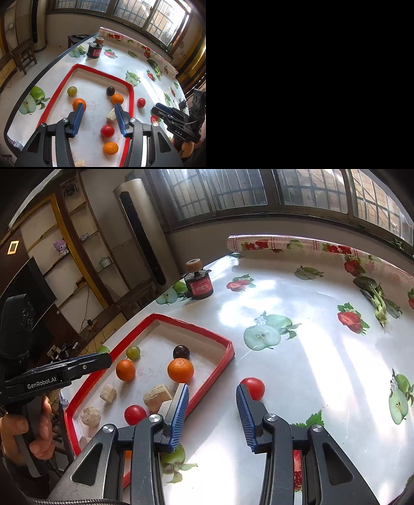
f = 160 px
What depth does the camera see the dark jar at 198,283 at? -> Somewhere near 0.335 meters.
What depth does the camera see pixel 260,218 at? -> Somewhere near 0.926 meters.
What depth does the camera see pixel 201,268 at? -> Somewhere near 0.320 meters.
